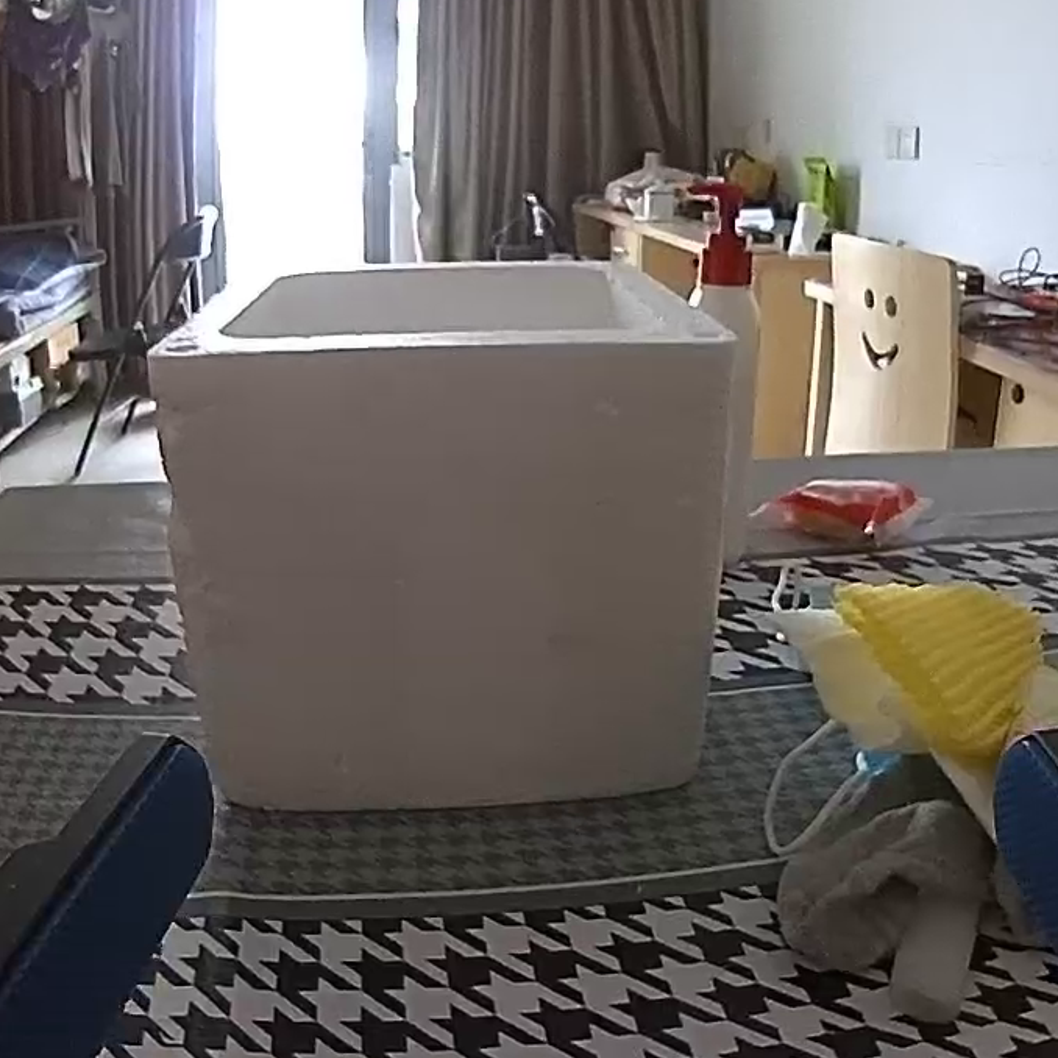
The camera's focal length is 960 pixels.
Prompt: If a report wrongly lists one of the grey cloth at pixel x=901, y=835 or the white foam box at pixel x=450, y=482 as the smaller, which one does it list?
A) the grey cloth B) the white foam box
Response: B) the white foam box

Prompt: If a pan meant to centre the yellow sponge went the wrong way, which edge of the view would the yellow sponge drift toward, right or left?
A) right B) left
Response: A) right

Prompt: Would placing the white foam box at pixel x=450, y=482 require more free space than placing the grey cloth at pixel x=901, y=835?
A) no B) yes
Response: B) yes

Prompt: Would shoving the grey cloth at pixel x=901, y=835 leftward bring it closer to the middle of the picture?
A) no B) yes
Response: B) yes

